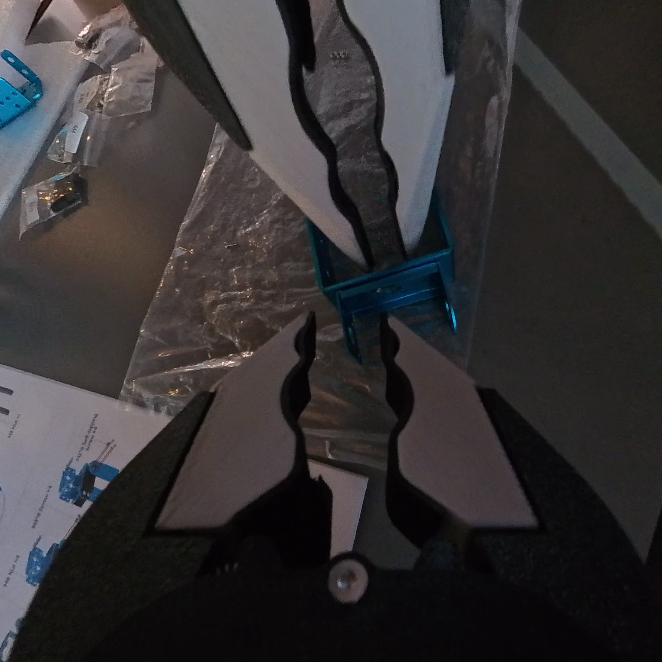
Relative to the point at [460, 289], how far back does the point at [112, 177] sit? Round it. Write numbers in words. eleven centimetres
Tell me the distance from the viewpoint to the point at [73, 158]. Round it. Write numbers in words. twenty-nine centimetres
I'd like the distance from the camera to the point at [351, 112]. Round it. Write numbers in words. twenty-one centimetres
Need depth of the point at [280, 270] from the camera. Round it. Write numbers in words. nineteen centimetres
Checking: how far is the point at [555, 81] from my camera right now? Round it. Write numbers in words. seventeen centimetres
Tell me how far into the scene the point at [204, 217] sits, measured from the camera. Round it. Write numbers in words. twenty-two centimetres
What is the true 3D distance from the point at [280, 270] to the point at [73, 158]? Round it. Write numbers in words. twenty-two centimetres
